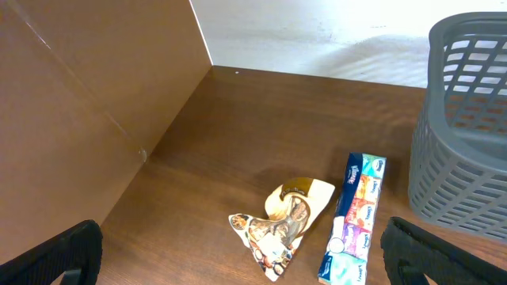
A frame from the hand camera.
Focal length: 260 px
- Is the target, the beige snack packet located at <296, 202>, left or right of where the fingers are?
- Right.
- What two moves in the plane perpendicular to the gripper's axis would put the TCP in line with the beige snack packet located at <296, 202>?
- 8.6 cm right and 26.5 cm down.
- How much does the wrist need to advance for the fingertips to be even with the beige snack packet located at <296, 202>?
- 34.5 cm.
